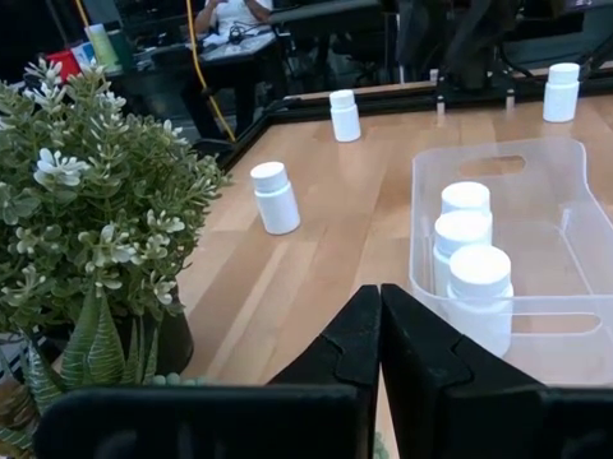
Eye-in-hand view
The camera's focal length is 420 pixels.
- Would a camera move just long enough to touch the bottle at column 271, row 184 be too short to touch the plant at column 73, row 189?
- no
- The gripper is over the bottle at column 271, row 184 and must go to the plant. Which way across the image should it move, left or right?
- left
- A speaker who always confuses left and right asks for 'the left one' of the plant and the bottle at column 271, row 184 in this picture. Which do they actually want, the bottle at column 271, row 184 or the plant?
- the bottle
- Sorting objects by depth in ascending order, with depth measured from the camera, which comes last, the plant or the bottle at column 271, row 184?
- the bottle
